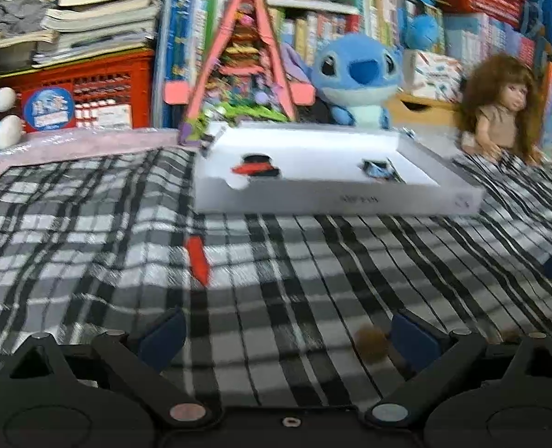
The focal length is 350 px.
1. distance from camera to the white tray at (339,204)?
roughly 308 mm
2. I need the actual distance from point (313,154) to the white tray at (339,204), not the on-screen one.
roughly 166 mm
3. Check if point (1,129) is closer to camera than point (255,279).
no
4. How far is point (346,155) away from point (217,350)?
roughly 362 mm
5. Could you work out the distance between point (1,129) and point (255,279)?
roughly 506 mm
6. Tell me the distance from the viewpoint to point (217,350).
roughly 173 mm
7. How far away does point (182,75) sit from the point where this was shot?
roughly 532 mm
